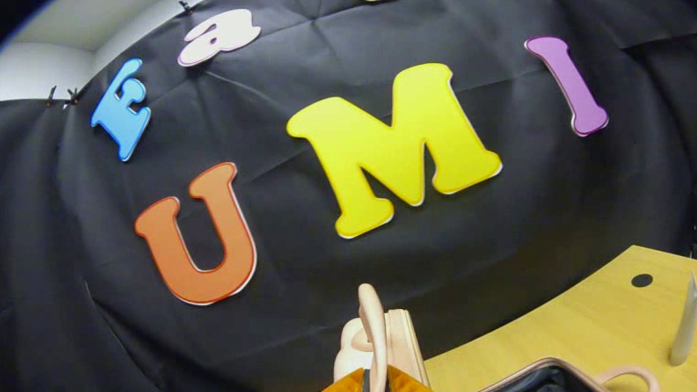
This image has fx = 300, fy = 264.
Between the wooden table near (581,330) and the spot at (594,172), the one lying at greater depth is the spot at (594,172).
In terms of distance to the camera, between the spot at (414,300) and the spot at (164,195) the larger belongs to the spot at (164,195).
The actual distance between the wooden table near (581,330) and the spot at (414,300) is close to 13.5 inches.
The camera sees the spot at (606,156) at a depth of 18.8 inches.
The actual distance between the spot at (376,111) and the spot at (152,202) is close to 21.8 inches.
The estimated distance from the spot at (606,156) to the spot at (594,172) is 2.8 inches.
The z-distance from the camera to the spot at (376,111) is 21.1 inches.
